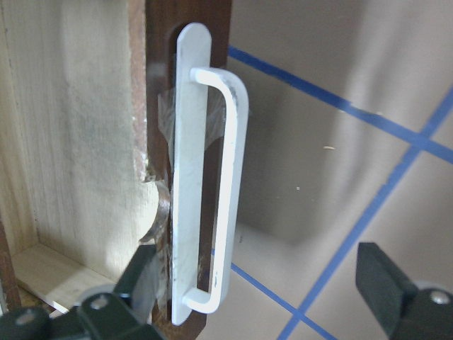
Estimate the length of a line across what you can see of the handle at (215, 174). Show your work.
Physical span ≈ 3.7 cm
Edge pixels: (174, 173), (240, 175)
Span in the image = √((240 - 174)² + (175 - 173)²) = 66 px
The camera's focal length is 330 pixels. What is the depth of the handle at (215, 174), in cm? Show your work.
Depth = focal length × physical span / span in the image = 330 × 3.7 / 66 = 18.5 cm
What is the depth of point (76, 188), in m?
0.316
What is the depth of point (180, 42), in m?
0.158
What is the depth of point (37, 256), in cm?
36.2
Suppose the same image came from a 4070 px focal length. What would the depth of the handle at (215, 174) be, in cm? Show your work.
Depth = focal length × physical span / span in the image = 4070 × 3.7 / 66 = 228.2 cm
